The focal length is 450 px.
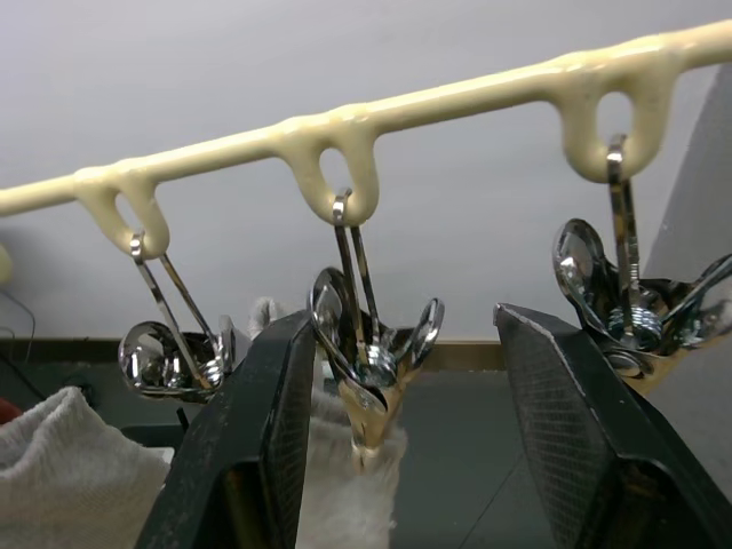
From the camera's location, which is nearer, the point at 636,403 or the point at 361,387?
the point at 636,403

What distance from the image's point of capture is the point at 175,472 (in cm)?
6.0

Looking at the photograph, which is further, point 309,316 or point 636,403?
point 309,316

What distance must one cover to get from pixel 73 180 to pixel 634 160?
137mm

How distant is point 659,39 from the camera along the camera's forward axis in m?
0.08

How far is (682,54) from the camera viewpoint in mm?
81

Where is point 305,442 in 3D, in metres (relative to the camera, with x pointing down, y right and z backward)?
(0.033, -0.012, -0.088)

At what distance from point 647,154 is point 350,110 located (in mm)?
64

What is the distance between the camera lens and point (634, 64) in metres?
0.08

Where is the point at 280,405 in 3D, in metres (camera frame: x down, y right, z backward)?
(0.020, -0.013, -0.069)

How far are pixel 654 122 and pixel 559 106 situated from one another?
19mm

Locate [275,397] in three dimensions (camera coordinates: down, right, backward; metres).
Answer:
(0.019, -0.014, -0.069)

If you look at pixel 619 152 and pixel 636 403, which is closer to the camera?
pixel 636 403

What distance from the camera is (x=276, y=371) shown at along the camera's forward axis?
2.93 inches

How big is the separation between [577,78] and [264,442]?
0.273ft

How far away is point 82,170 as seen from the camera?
4.59 inches

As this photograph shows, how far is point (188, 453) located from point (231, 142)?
2.87 inches

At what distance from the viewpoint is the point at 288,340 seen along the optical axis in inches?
3.29

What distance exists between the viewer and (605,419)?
0.06 meters

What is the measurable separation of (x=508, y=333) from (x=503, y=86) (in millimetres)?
53

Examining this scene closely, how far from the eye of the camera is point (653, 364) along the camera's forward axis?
0.334 ft
